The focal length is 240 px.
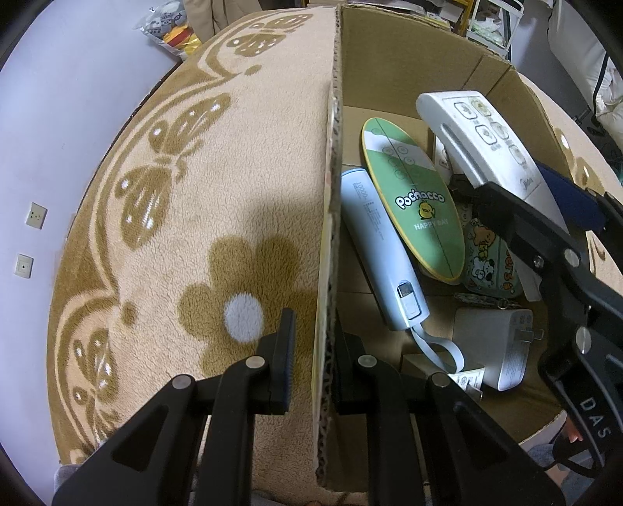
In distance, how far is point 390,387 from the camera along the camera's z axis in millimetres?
64

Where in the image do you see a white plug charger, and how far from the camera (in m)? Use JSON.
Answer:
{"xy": [494, 342], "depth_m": 0.108}

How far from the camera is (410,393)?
0.215ft

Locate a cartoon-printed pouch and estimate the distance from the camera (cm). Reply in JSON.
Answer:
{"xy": [490, 256], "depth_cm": 12.4}

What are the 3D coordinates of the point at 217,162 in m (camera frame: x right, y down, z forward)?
(-0.083, -0.085, 0.198)

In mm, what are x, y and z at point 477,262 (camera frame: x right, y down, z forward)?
(113, 6, 133)

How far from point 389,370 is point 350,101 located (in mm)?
213

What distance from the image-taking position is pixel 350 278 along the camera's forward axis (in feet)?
0.54

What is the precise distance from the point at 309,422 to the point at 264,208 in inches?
6.64

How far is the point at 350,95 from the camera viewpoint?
179 mm

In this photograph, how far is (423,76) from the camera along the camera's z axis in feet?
0.45

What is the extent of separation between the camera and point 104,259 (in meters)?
0.20

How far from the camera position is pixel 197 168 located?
20.0 centimetres

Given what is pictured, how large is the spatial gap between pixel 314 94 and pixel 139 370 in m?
0.32

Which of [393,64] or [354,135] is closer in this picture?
[393,64]

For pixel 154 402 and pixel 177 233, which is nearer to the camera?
pixel 154 402

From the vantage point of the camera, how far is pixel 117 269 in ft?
0.63

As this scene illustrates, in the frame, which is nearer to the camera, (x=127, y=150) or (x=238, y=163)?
(x=238, y=163)

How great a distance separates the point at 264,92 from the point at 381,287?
23.0cm
